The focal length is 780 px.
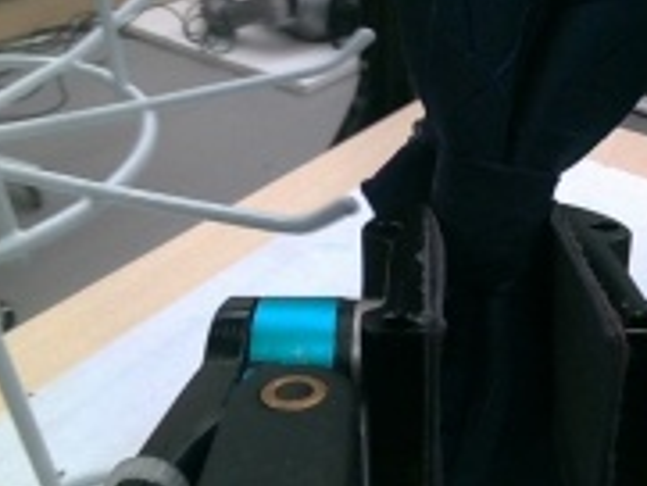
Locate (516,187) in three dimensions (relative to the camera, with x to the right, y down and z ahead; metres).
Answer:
(0.023, -0.007, 0.091)

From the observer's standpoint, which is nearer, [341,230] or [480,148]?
[480,148]

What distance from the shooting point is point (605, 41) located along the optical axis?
0.08 m

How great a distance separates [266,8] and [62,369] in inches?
84.61

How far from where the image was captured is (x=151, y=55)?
2.50 m

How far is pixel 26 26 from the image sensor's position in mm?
2701

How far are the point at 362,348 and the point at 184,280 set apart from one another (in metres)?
0.43

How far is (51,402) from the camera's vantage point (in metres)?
0.40

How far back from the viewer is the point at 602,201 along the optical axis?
1.732 feet

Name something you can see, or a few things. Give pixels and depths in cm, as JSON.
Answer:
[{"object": "dark cloth", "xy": [530, 76], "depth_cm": 8.7}]

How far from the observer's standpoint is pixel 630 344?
7.3 centimetres

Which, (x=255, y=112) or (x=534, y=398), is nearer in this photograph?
(x=534, y=398)

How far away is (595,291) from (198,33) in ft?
8.53

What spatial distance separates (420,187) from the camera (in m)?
0.11

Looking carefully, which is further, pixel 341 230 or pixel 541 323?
pixel 341 230

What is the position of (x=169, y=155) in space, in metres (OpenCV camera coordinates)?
(-0.371, -0.216, 1.971)

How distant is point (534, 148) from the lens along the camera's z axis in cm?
8.9

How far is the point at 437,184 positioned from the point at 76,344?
1.282ft
